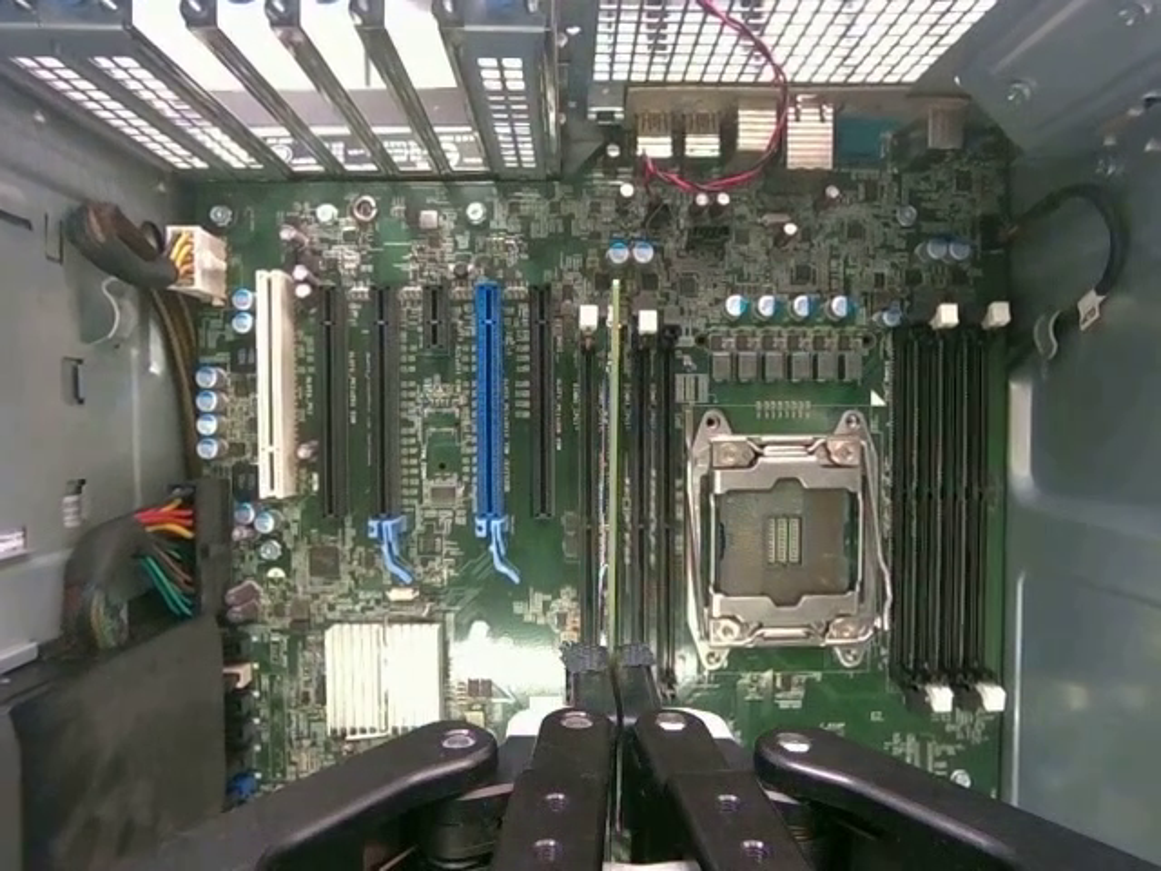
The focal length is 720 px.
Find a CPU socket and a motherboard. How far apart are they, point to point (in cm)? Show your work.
CPU socket: pixel (784, 557), depth ≈ 28.4 cm
Motherboard: pixel (517, 425), depth ≈ 28.3 cm
Offset in the image plane ≈ 11.8 cm
Depth offset = 28.4 - 28.3 = 0.1 cm
Distance = √(offset in the image plane² + depth offset²) = √(11.8² + 0.1²) = 11.8 cm
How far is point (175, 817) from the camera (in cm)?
22.9
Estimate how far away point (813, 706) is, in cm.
28.8
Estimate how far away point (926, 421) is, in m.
0.282
